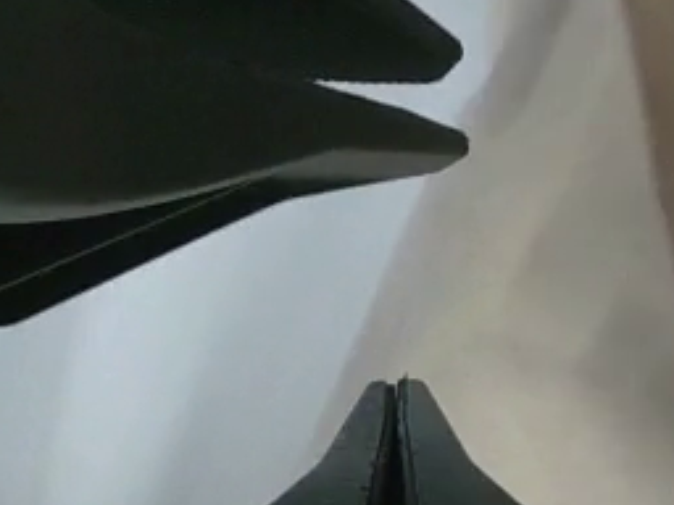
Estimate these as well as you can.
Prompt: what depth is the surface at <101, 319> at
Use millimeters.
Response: 418 mm or so.

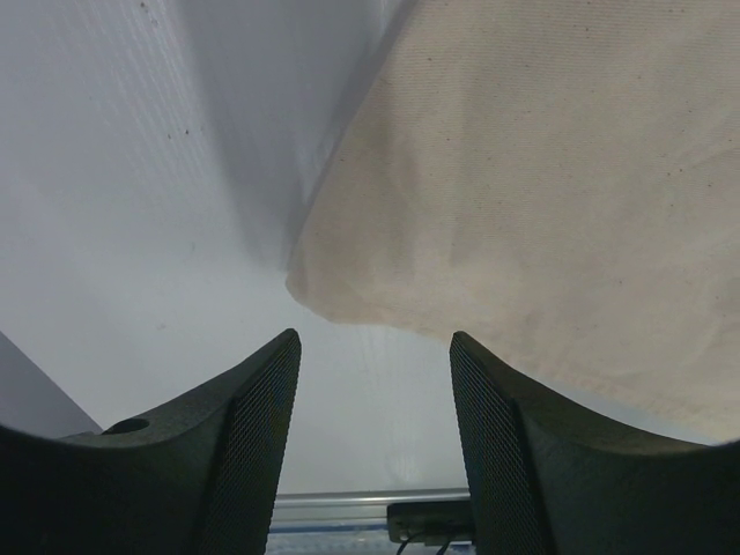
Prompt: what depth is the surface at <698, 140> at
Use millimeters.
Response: 132 mm or so.

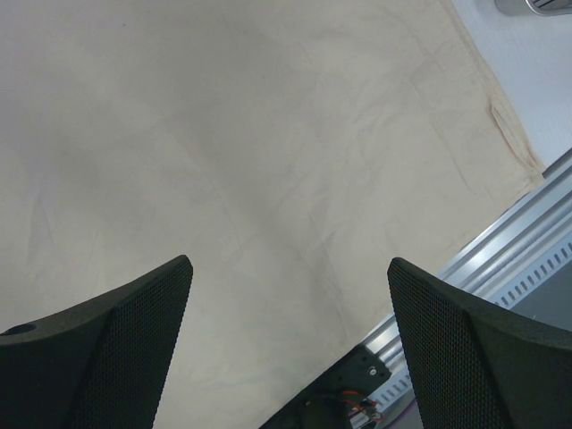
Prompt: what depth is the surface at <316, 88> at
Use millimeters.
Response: 325 mm or so.

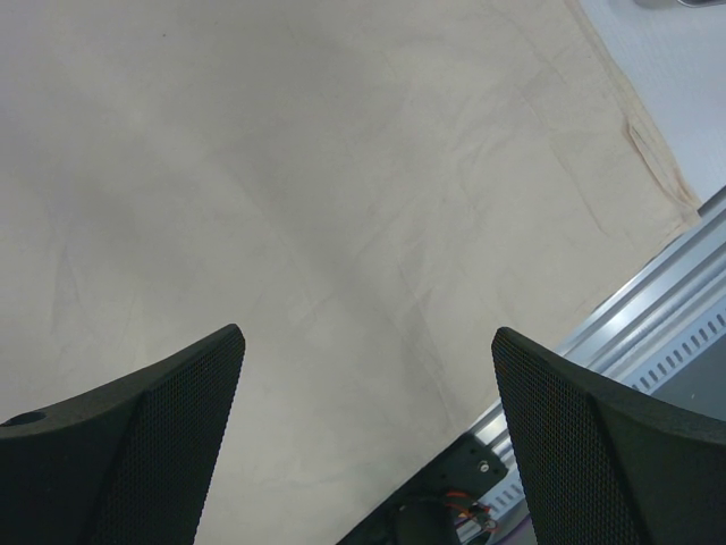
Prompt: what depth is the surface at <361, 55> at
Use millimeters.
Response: 311 mm or so.

